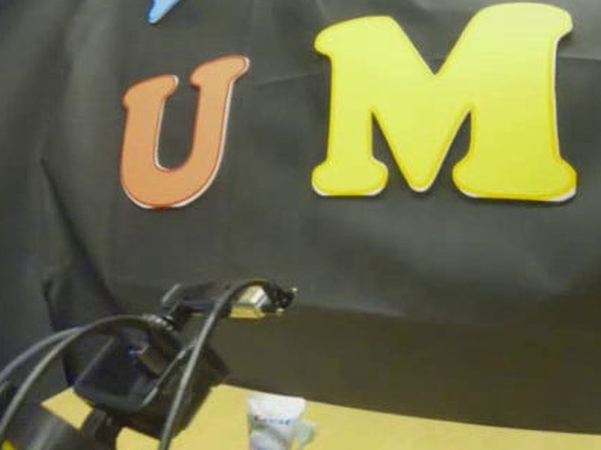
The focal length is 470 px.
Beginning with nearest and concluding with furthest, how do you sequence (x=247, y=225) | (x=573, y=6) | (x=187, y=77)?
1. (x=573, y=6)
2. (x=247, y=225)
3. (x=187, y=77)

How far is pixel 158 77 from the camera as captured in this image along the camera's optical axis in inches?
36.16

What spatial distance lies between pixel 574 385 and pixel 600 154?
0.340 m

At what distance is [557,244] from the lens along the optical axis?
0.481 m

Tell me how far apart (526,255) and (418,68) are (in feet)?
1.068

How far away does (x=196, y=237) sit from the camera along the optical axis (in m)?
0.818

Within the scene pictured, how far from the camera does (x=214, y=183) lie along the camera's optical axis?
0.803 meters

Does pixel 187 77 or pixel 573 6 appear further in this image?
pixel 187 77

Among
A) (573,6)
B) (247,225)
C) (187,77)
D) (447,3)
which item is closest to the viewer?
(573,6)

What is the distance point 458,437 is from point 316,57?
67.9 centimetres

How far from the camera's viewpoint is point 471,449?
480 mm

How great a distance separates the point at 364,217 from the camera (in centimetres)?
64.4

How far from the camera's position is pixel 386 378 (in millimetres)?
617

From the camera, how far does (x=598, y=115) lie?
44.8 cm

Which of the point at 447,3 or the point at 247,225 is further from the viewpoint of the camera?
the point at 247,225

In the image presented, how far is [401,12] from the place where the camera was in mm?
608

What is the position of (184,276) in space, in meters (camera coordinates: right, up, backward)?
(-0.216, -0.098, -0.828)

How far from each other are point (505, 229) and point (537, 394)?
25.4cm

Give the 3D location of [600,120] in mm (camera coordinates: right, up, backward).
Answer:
(335, 162, -447)

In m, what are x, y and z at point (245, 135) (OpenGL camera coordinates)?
(-0.098, 0.177, -0.772)

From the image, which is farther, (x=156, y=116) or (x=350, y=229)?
(x=156, y=116)

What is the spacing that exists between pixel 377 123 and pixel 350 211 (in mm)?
149

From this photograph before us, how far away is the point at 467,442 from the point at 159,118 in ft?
2.846
